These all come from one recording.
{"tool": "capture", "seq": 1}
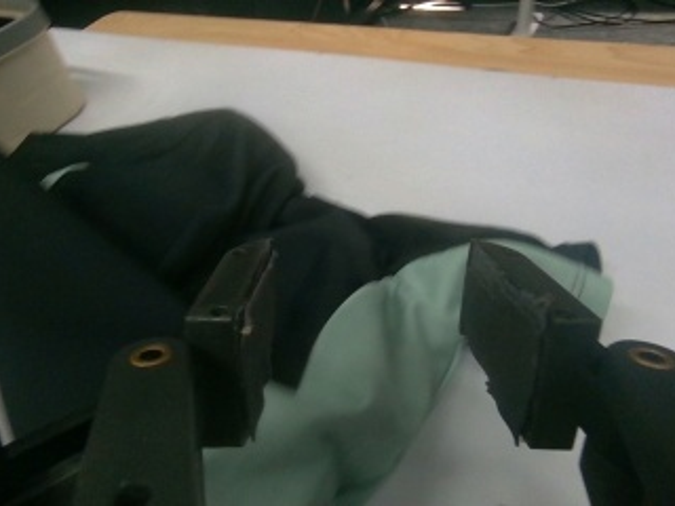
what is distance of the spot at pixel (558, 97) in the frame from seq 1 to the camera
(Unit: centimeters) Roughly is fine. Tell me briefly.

I'd estimate 33 cm.

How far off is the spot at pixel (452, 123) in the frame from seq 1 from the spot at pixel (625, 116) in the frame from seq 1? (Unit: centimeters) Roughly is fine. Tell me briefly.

About 11 cm apart.

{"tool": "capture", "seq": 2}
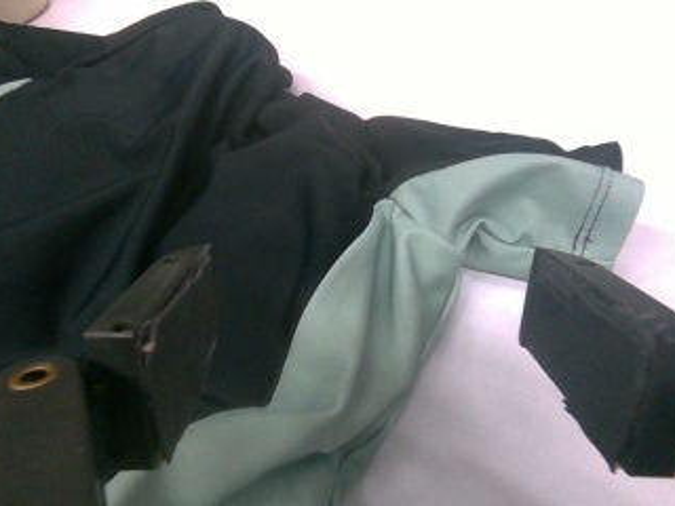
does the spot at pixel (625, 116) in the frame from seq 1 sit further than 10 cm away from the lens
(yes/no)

yes

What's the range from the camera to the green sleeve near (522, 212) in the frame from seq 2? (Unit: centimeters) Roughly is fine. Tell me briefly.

18 cm, roughly.

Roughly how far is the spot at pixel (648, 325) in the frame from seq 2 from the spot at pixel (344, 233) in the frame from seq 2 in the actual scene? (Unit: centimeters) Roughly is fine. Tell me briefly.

Around 13 cm.

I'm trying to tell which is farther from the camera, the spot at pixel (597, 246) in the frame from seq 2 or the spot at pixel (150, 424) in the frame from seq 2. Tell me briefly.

My answer is the spot at pixel (597, 246) in the frame from seq 2.

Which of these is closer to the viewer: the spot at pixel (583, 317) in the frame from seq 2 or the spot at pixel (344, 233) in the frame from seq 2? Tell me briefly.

The spot at pixel (583, 317) in the frame from seq 2 is closer to the camera.

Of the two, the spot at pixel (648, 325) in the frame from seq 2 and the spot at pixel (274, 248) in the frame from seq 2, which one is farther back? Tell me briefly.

The spot at pixel (274, 248) in the frame from seq 2, it's more distant.

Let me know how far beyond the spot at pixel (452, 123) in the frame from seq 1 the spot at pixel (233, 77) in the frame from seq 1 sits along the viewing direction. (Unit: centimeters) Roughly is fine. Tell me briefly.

It's 9 cm deeper.

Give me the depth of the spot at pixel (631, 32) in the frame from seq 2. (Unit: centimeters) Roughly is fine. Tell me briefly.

The spot at pixel (631, 32) in the frame from seq 2 sits about 27 cm away.

